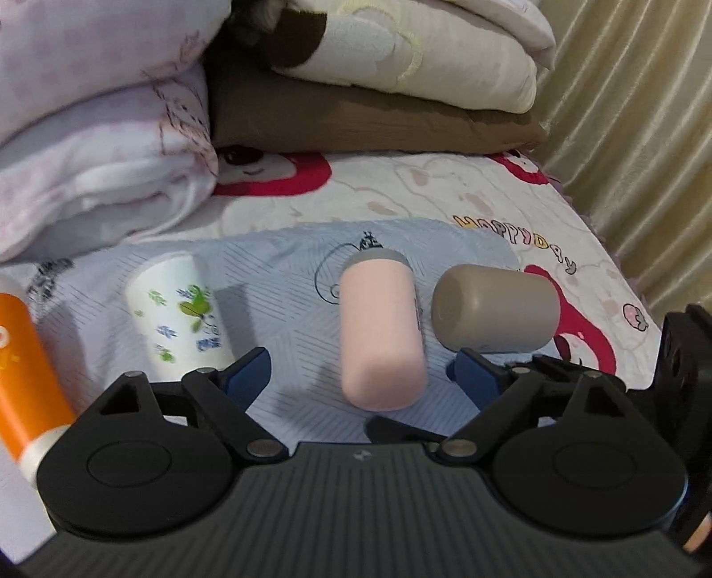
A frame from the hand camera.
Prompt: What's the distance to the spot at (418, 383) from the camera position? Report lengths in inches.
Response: 8.3 inches

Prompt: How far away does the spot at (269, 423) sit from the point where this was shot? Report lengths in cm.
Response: 20.5 centimetres

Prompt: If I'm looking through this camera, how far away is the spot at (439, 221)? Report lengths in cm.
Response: 39.8 centimetres

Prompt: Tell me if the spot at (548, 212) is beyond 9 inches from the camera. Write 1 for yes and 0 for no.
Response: 1

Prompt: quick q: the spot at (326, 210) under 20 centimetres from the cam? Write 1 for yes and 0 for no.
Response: 0

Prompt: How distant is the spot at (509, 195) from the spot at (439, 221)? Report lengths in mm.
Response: 232 millimetres

